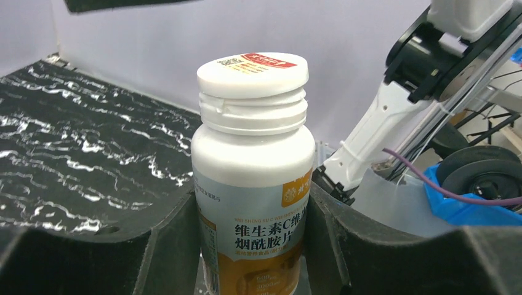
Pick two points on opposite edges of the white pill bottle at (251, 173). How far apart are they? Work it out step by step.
True span ≈ 4.3 cm
Edge pixels: (194, 173), (311, 173)
Span in the image = 311 - 194 = 117 px
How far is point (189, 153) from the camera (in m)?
0.629
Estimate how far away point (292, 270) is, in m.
0.120
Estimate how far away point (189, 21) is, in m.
0.649
